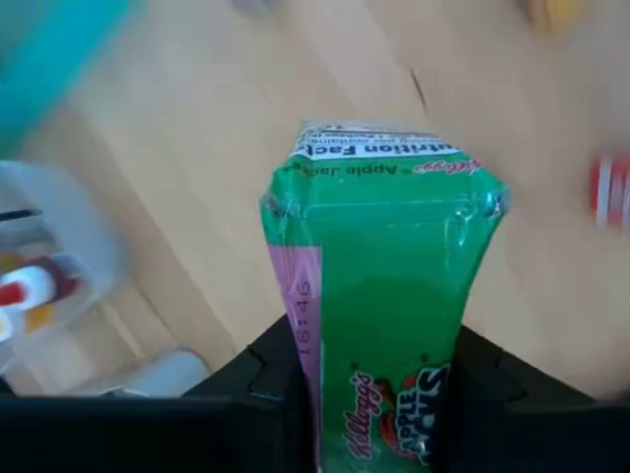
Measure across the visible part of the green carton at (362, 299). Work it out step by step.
Actual span ≈ 3.1 cm
Opposite edges: (275, 274), (459, 328)
Span in pixels = √((459 - 275)² + (328 - 274)²) = 192 px
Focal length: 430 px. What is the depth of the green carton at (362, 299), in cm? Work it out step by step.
Distance = focal length × actual span / span in pixels = 430 × 3.1 / 192 = 6.9 cm
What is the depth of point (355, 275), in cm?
6.5
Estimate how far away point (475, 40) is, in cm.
29.5
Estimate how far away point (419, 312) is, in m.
0.066
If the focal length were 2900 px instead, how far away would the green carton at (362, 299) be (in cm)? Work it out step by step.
Distance = focal length × actual span / span in pixels = 2900 × 3.1 / 192 = 46.8 cm
